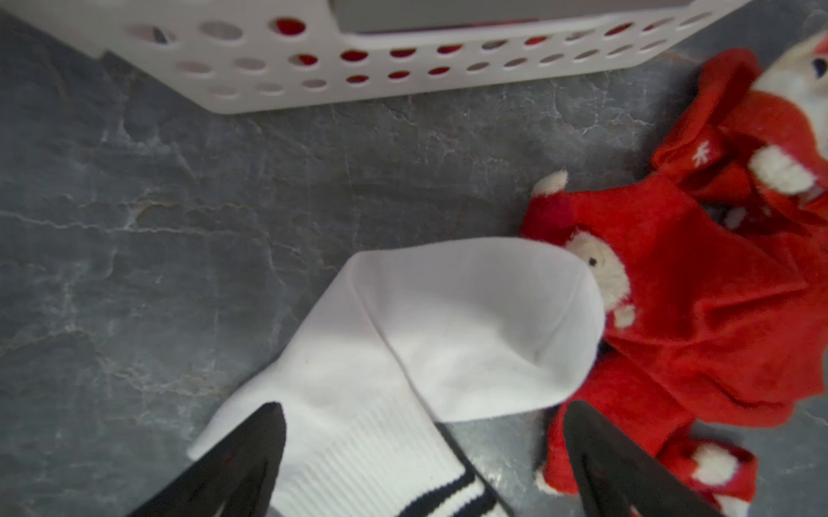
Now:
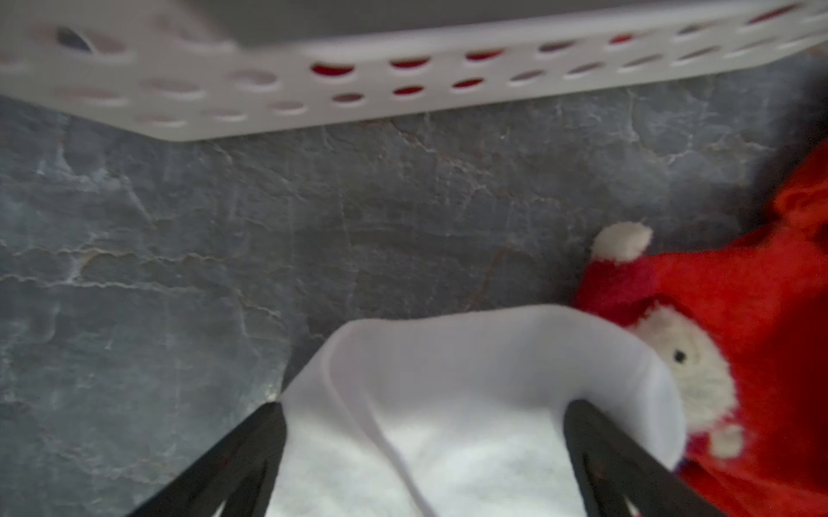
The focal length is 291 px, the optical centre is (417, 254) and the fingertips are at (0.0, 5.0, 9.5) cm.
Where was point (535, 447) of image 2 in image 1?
[501, 348]
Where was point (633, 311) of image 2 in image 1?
[561, 234]
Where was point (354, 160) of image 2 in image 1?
[356, 130]
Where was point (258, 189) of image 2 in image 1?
[282, 152]
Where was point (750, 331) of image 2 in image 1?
[637, 243]
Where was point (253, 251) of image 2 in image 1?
[279, 201]
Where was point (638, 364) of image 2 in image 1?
[575, 277]
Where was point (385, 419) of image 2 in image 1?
[388, 328]
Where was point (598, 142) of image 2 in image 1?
[533, 119]
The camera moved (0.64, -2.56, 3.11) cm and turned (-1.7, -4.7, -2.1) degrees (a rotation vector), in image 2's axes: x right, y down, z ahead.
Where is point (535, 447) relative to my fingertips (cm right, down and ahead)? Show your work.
In image 1: (501, 348)
Lens distortion: small
With the camera's turn undone = (501, 348) rotated by (1.7, 4.7, 2.1) degrees = (523, 344)
Disparity in y = 344 - 447 = -103 px
Pixels from centre = 344 - 254 = 90 px
Depth = (focal length * move down - pixels from centre * move ahead) / disparity = (291 * (-2.56) - 90 * 3.11) / (-103) = (-744.96 - 279.9) / (-103) = -1024.86 / (-103) = 10.0 cm
Right of the camera ~ 4.0 cm
Down from the camera ~ 6.3 cm
Offset = (right, down, depth) - fingertips = (4.0, 6.3, 10.0) - (0.0, 5.0, 9.5) = (4.0, 1.3, 0.5) cm
Between the fingers? maybe
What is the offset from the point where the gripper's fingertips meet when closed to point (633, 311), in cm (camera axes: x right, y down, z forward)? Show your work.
In image 1: (561, 234)
Lens distortion: small, but non-square pixels can throw off triangulation
Depth ~ 9.0 cm
Right of the camera ~ 6.7 cm
Down from the camera ~ 1.6 cm
Offset = (right, down, depth) - fingertips = (6.7, 1.6, 9.0) - (0.0, 5.0, 9.5) = (6.7, -3.4, -0.5) cm
Between the fingers? no
